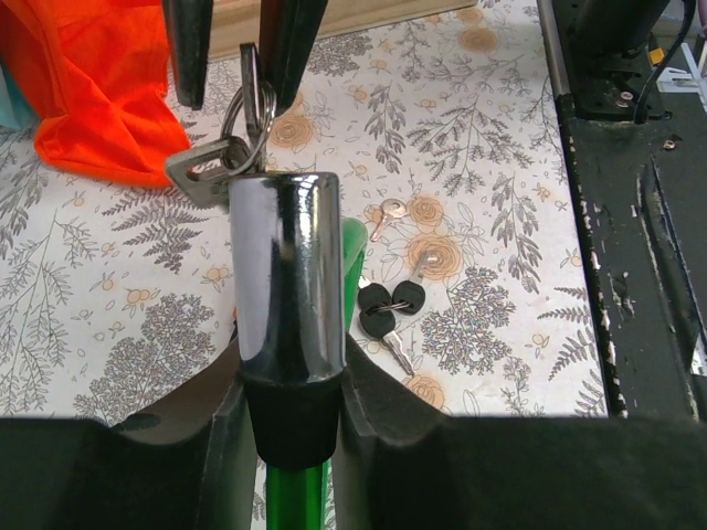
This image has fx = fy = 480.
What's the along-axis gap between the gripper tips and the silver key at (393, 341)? 8.9 centimetres
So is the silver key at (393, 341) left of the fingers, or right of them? Right
